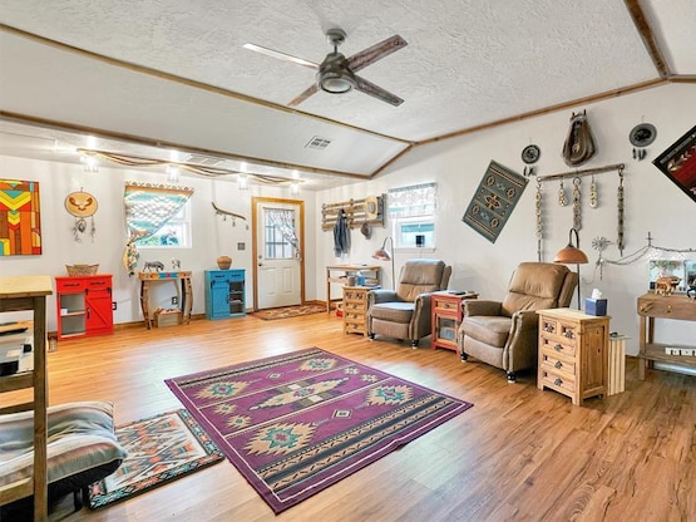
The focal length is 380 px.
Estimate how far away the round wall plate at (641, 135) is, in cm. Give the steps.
Endpoints: (628, 135), (656, 135)
Real span: about 28.1 cm
Span in the image = 656 - 628 = 28 px
Distance from the camera = focal length * real span / span in the image = 380 * 28.1 / 28 = 381.4 cm
